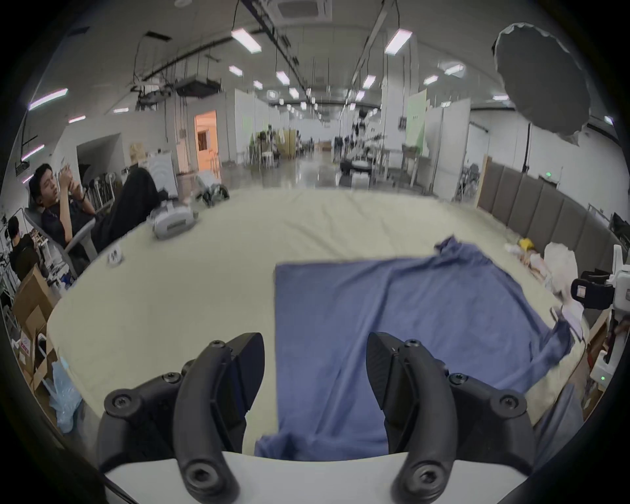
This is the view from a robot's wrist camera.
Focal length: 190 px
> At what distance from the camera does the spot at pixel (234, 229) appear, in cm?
57.3 cm
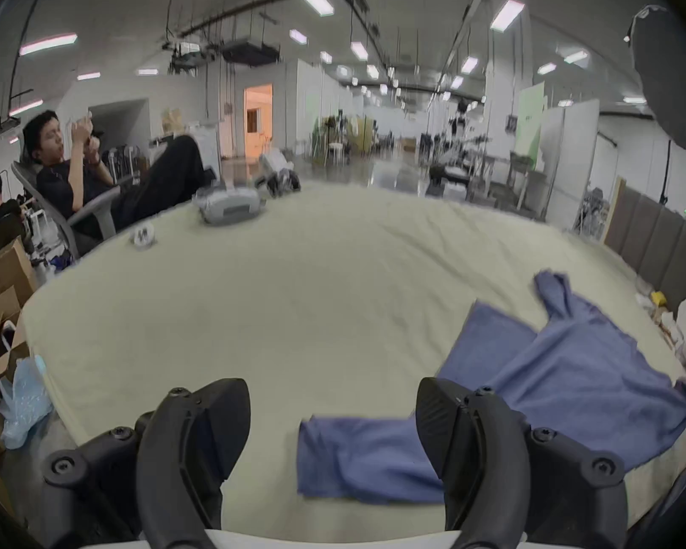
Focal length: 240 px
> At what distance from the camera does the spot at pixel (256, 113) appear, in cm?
574.3 cm
